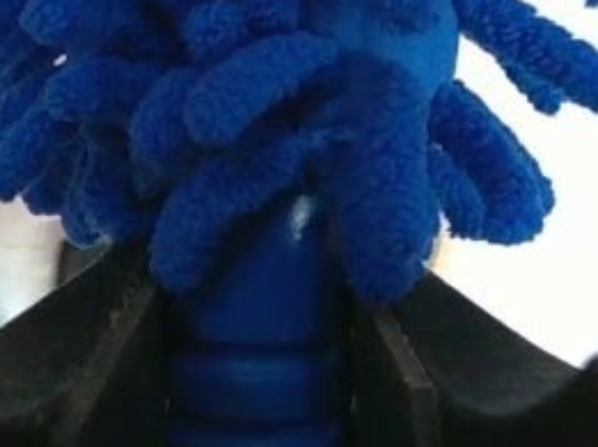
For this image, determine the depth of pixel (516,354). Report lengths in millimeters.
85 millimeters.
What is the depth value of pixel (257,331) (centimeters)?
10.7 centimeters.
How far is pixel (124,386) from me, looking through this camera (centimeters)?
8.2 centimeters.
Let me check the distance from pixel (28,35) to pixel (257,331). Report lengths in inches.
1.8 inches.
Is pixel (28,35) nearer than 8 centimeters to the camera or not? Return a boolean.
False
